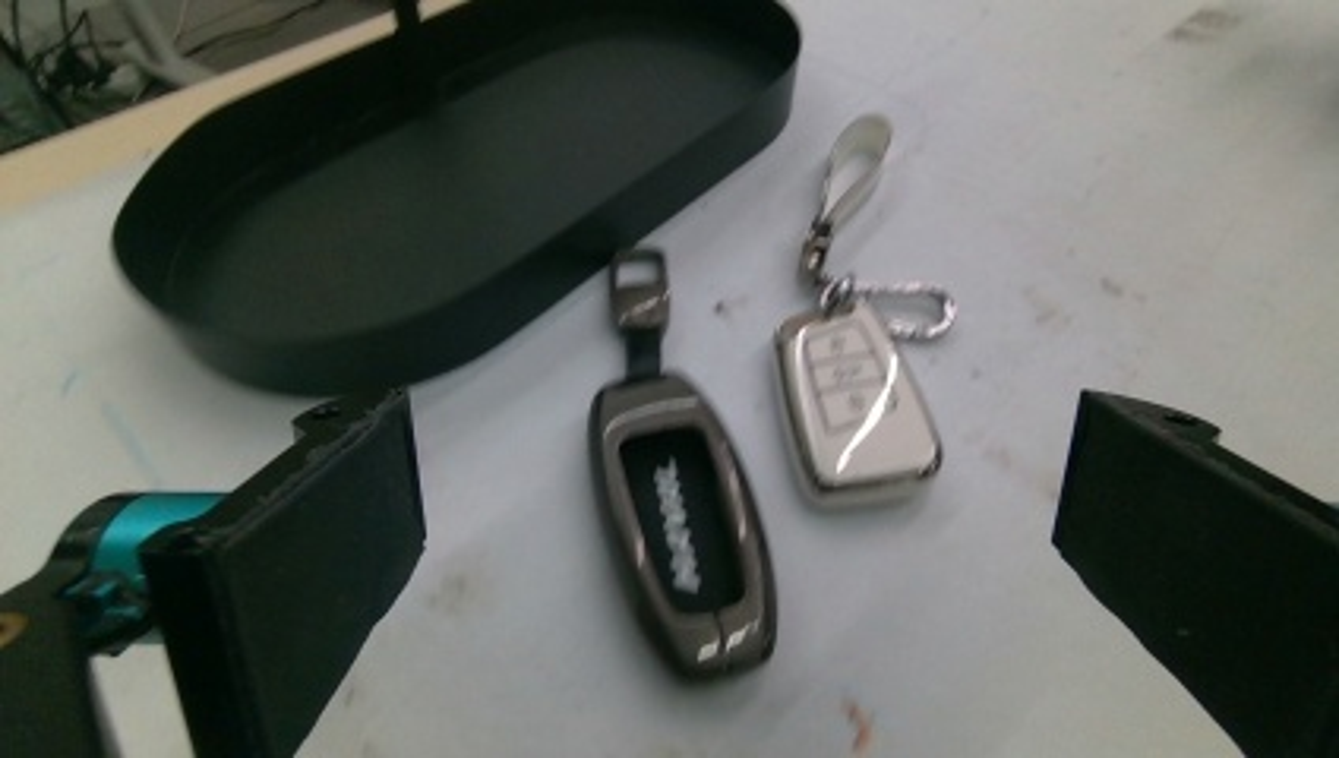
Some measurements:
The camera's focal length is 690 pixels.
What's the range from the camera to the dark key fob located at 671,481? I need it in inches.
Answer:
It's 7.4 in away.
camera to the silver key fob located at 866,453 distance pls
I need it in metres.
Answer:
Roughly 0.191 m from the viewpoint.
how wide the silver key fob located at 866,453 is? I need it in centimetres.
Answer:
4.0 cm wide.
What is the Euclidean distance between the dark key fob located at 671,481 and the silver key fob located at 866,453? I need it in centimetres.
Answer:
They're about 5.5 cm apart.
